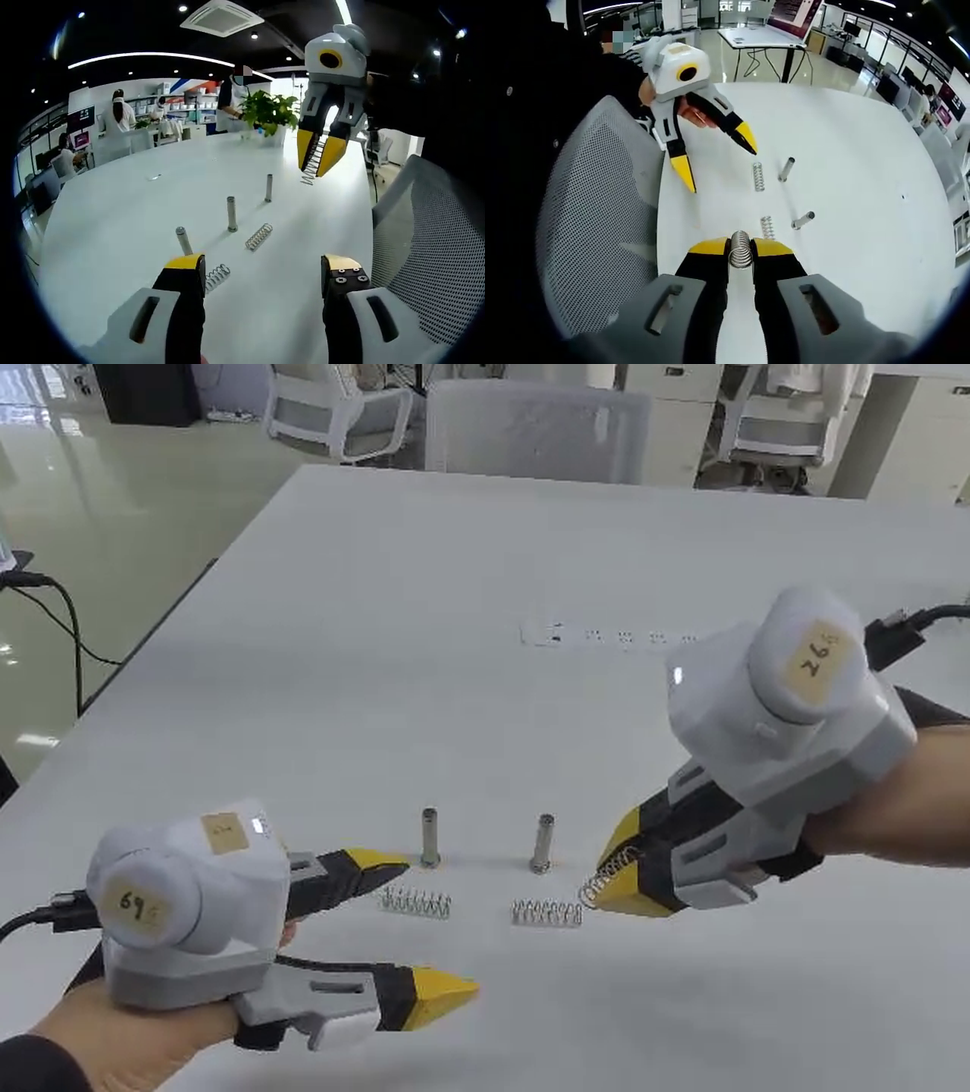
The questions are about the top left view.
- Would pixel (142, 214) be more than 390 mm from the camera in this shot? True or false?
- False.
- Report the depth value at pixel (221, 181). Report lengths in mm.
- 431 mm.
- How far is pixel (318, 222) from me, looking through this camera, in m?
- 0.28 m.
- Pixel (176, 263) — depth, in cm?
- 9 cm.
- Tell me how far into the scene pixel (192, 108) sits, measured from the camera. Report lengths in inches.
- 126 in.
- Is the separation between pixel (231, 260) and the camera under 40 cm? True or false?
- True.
